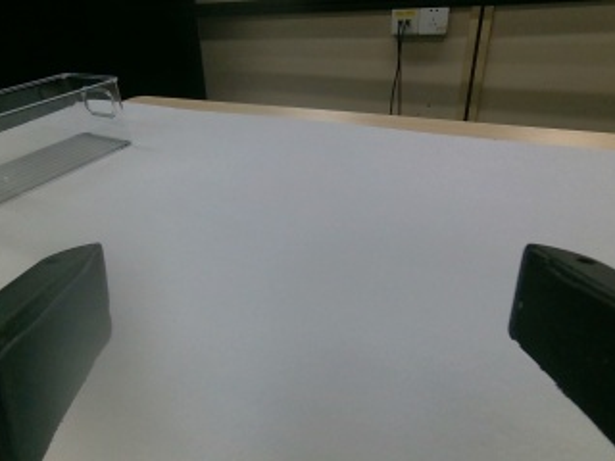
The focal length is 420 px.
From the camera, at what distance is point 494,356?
198mm

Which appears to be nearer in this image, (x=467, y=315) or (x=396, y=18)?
(x=467, y=315)

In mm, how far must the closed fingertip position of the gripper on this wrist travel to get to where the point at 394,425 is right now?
98

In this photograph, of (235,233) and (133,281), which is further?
(235,233)

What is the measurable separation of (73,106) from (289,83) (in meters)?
1.31

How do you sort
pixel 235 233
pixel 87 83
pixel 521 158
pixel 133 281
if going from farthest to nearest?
pixel 87 83 > pixel 521 158 > pixel 235 233 > pixel 133 281

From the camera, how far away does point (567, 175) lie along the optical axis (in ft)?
1.12

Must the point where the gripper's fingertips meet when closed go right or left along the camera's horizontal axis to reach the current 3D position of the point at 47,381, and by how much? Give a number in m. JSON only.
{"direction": "left", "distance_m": 0.040}

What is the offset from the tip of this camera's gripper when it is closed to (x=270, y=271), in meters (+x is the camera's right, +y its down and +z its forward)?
(-0.022, 0.017, 0.143)

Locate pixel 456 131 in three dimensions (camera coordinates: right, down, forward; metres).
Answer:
(0.165, -0.111, 0.483)

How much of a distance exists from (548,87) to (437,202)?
1.32m

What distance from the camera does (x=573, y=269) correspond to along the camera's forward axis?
0.269 ft

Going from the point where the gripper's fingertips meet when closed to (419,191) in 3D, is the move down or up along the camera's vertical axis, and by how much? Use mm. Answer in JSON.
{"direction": "up", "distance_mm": 39}

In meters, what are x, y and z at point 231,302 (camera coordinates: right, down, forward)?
(-0.043, 0.041, 0.233)

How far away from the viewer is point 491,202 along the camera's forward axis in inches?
12.33

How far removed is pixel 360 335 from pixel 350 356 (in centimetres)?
1.5

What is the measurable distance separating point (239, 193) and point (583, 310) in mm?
292

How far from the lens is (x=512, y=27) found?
1.32 m

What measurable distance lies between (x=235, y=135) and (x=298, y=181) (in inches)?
5.52

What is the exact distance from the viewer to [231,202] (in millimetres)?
332

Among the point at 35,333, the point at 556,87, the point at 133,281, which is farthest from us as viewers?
the point at 556,87

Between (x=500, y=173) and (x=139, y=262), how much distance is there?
0.29 metres

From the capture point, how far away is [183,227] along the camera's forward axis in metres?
0.30

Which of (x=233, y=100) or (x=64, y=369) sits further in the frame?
(x=233, y=100)

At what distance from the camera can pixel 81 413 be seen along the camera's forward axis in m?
0.17

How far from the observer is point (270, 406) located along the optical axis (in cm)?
17.8

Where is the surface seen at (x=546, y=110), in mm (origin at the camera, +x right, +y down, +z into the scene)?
(765, -386, 1411)
